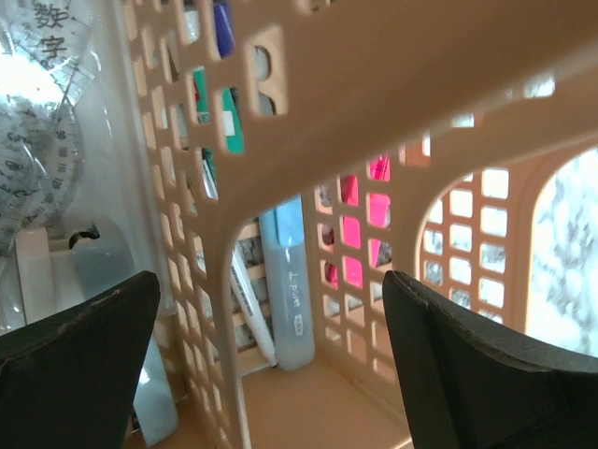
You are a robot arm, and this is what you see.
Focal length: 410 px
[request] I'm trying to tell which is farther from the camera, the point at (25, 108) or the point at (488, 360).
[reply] The point at (25, 108) is the farther one.
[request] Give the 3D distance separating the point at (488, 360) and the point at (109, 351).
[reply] Approximately 91 millimeters.
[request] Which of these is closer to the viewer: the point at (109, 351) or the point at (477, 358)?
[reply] Looks like the point at (477, 358).
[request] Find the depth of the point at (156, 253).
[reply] Maybe 196 millimeters.
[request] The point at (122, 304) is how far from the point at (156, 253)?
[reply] roughly 86 millimeters
